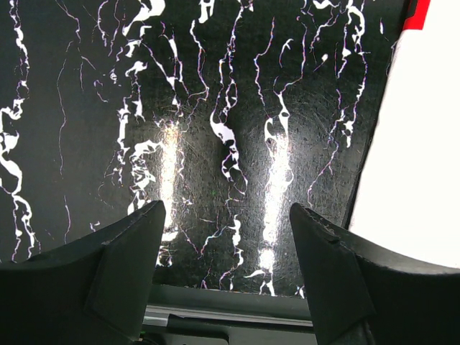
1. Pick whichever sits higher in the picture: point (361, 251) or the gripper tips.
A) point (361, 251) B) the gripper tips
B
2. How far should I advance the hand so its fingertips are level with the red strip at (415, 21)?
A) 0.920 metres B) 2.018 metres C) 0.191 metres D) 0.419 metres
C
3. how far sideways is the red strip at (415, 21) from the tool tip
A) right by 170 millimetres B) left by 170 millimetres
A
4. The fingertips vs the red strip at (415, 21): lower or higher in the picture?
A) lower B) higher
A
